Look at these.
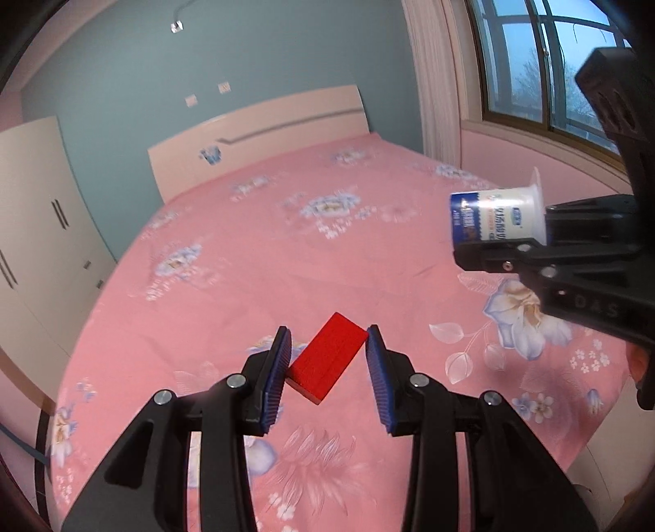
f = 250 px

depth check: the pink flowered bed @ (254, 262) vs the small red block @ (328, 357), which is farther The pink flowered bed
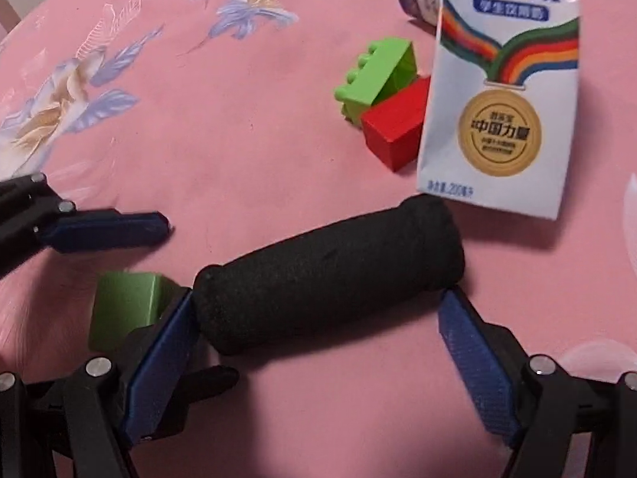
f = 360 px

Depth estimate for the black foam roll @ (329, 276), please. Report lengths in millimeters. Roughly 100 millimetres
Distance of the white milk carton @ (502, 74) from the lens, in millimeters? Roughly 91 millimetres
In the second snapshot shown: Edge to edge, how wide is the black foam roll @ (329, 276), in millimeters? Roughly 30 millimetres
